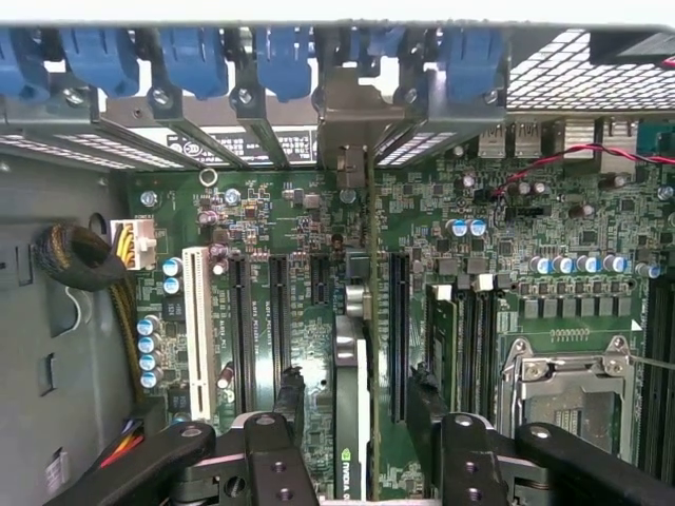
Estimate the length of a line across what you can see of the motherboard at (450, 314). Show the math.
True size ≈ 27.0 cm
Edge pixels: (144, 350), (648, 292)
Size in the image = √((648 − 144)² + (350 − 292)²) = 507 px
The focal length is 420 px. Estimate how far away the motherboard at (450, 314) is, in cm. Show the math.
Distance from the camera = focal length × true size / size in the image = 420 × 27.0 / 507 = 22.4 cm
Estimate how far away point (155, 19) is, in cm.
6.1
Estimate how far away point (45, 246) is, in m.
0.147
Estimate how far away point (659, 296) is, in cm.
22.4
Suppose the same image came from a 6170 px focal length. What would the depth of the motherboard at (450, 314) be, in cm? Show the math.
Distance from the camera = focal length × true size / size in the image = 6170 × 27.0 / 507 = 328.6 cm
